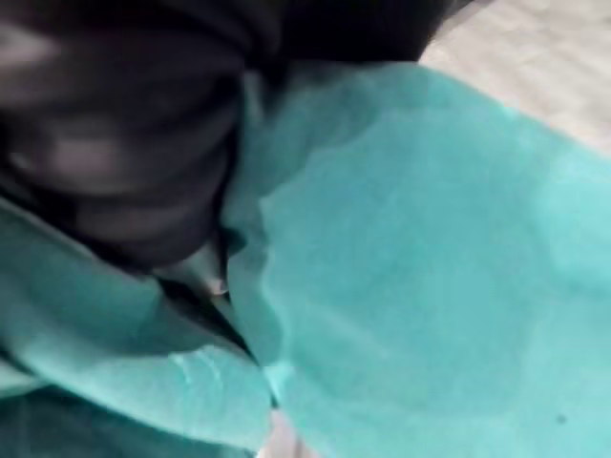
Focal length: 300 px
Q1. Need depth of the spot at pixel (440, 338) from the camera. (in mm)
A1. 98 millimeters.

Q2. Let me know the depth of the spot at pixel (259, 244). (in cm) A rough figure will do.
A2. Roughly 10 centimeters from the viewpoint.

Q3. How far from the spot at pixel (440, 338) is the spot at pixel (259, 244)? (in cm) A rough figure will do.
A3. It comes to 7 centimeters.

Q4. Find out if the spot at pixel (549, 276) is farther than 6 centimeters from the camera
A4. yes

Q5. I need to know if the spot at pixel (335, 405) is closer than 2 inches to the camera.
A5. no

